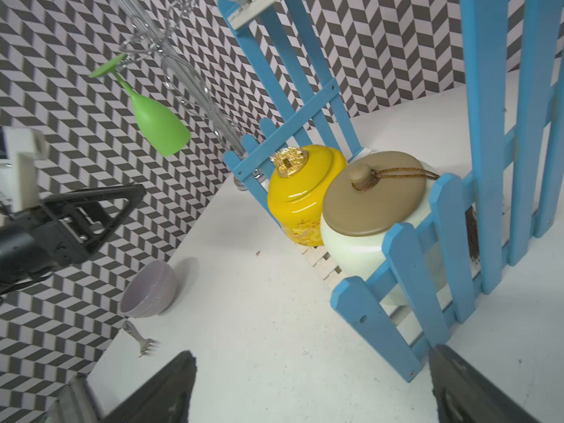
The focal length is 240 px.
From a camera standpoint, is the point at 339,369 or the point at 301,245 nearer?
the point at 339,369

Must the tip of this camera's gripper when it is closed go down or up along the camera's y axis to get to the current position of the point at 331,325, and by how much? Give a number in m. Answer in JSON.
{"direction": "down", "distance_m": 0.077}

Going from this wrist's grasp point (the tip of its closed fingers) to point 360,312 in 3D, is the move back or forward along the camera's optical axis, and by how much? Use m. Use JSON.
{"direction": "forward", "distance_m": 0.035}

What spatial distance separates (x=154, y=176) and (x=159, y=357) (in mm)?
452

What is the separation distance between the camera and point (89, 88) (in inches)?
22.96

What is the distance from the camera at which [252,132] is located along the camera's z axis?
0.781 m

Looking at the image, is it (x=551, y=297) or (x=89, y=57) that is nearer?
(x=551, y=297)

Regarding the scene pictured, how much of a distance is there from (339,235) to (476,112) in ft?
0.413

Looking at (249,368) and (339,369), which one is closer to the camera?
(339,369)

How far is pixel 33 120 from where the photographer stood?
514 mm

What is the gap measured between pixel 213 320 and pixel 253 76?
0.549 meters

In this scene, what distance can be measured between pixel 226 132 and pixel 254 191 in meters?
0.529

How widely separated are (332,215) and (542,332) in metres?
0.198

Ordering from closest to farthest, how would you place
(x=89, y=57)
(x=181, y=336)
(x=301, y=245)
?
(x=301, y=245) → (x=181, y=336) → (x=89, y=57)

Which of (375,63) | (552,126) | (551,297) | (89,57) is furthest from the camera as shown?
(89,57)

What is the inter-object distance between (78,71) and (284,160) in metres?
0.569

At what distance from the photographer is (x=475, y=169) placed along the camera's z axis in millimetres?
134

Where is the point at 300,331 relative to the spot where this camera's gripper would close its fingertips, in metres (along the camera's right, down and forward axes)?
(0.014, 0.092, 0.210)

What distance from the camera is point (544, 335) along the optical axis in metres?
0.181

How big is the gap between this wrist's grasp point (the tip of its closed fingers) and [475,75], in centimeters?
13.3

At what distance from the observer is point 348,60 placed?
48.9 cm

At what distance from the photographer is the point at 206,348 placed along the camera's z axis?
0.368 m

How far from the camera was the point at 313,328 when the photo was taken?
29.5 cm

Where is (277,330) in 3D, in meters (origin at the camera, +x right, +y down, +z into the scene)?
(-0.004, 0.154, 0.320)

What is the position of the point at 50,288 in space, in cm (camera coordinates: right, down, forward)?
(-48.8, 15.3, 52.3)

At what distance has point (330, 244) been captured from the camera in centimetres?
21.9

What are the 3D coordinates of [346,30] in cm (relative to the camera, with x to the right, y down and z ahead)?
(12.3, -31.8, 45.4)
